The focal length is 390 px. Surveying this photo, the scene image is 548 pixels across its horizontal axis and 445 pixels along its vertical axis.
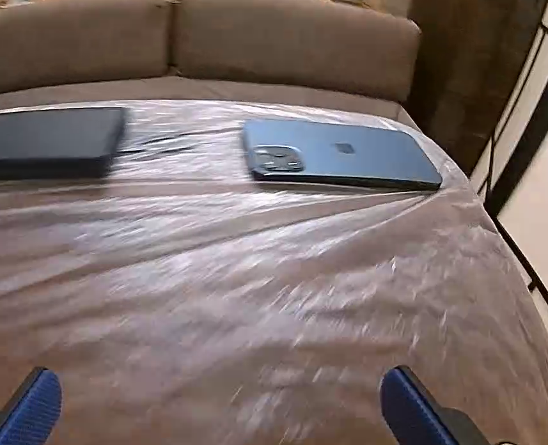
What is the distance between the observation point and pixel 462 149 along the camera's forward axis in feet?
5.332

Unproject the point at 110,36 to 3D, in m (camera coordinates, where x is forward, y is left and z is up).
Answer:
(1.223, 0.561, 0.689)

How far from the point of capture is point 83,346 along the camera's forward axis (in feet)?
0.482

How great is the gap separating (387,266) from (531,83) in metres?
1.310

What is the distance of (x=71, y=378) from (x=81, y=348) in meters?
0.015

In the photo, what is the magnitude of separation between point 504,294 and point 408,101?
5.365 feet

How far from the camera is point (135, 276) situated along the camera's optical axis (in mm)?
178

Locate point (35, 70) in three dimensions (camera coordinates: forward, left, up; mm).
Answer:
(1211, 871, 605)

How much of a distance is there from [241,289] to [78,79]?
1.425 metres

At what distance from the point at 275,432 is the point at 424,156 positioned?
0.779ft

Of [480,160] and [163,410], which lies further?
[480,160]

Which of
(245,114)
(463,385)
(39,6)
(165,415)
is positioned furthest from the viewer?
(39,6)

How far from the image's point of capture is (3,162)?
210 millimetres

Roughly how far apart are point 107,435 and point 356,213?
18.0 centimetres

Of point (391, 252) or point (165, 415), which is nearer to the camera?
point (165, 415)

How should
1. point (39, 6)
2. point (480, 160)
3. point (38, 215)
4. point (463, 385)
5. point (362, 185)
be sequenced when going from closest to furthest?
point (463, 385) → point (38, 215) → point (362, 185) → point (39, 6) → point (480, 160)

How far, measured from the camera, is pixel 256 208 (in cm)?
22.5

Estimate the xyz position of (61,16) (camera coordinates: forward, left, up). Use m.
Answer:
(1.126, 0.726, 0.772)

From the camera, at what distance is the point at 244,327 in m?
0.168

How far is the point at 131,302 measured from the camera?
16.7 cm

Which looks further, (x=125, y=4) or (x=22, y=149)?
(x=125, y=4)

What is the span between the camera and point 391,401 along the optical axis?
0.338 feet

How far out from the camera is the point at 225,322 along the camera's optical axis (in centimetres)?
16.8
